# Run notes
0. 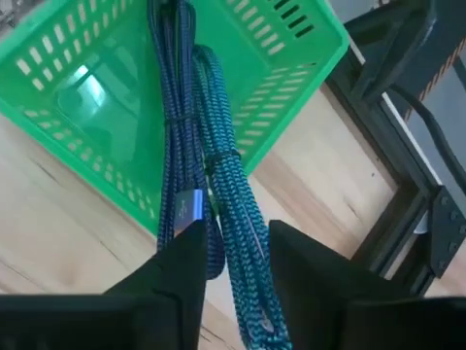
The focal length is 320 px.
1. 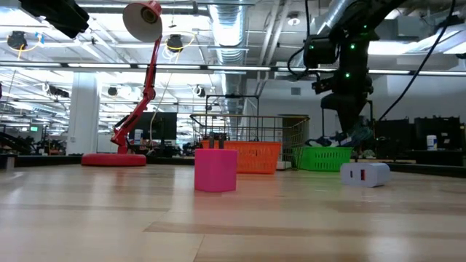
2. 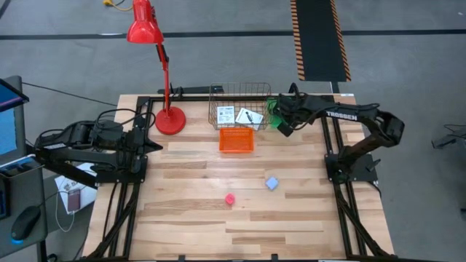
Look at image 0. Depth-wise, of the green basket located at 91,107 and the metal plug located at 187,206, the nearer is the metal plug.
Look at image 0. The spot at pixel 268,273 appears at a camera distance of 11.0 cm.
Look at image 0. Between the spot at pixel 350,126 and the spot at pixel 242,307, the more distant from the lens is the spot at pixel 350,126.
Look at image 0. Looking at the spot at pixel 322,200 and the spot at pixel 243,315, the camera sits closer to the spot at pixel 243,315.
